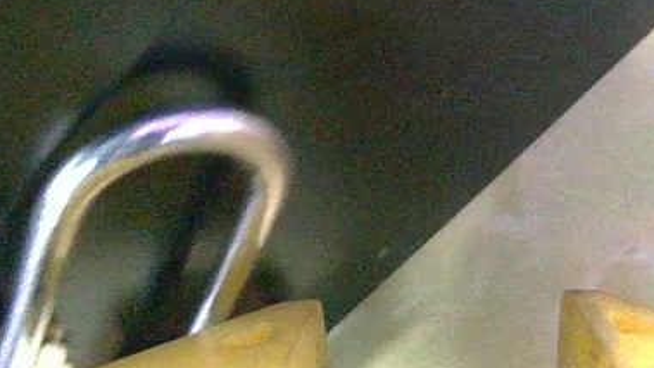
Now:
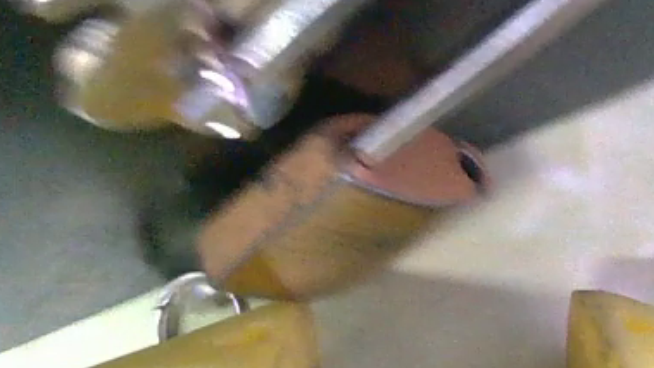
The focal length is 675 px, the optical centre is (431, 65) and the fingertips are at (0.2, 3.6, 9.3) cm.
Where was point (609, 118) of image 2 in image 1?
[539, 151]
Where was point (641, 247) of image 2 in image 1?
[585, 275]
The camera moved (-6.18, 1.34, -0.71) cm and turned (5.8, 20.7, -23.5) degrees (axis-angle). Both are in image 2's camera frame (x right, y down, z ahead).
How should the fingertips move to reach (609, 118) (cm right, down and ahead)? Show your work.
In image 1: (539, 151)
Lens distortion: small
Corrected for the turn = (539, 151) rotated by (-5.8, -20.7, 23.5) degrees = (239, 209)
Parallax in x = 239 - 609 = -370 px
Pixels from centre = 239 - 431 = -192 px
Depth = (focal length · move right - pixels from centre · move ahead) / parallax = (675 · (-6.18) - (-192) · (-0.71)) / (-370) = (-4171.5 - 136.32) / (-370) = -4307.82 / (-370) = 11.6 cm
Right of the camera = (x - centre x) · depth / focal length = (609 - 431) · 11.6 / 675 = 3.1 cm
Down from the camera = (y - centre y) · depth / focal length = (118 - 65) · 11.6 / 675 = 0.9 cm
From the fingertips = (right, down, depth) - fingertips = (3.1, 0.9, 11.6) - (0.2, 3.6, 9.3) = (2.9, -2.7, 2.3) cm
Between the fingers? no
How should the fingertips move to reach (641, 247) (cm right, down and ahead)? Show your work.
In image 1: (585, 275)
Lens distortion: small
Corrected for the turn = (585, 275) rotated by (-5.8, -20.7, 23.5) degrees = (230, 349)
Parallax in x = 230 - 641 = -411 px
Pixels from centre = 230 - 431 = -201 px
Depth = (focal length · move right - pixels from centre · move ahead) / parallax = (675 · (-6.18) - (-201) · (-0.71)) / (-411) = (-4171.5 - 142.71) / (-411) = -4314.21 / (-411) = 10.5 cm
Right of the camera = (x - centre x) · depth / focal length = (641 - 431) · 10.5 / 675 = 3.3 cm
Down from the camera = (y - centre y) · depth / focal length = (247 - 65) · 10.5 / 675 = 2.8 cm
From the fingertips = (right, down, depth) - fingertips = (3.3, 2.8, 10.5) - (0.2, 3.6, 9.3) = (3.1, -0.8, 1.2) cm
Between the fingers? maybe
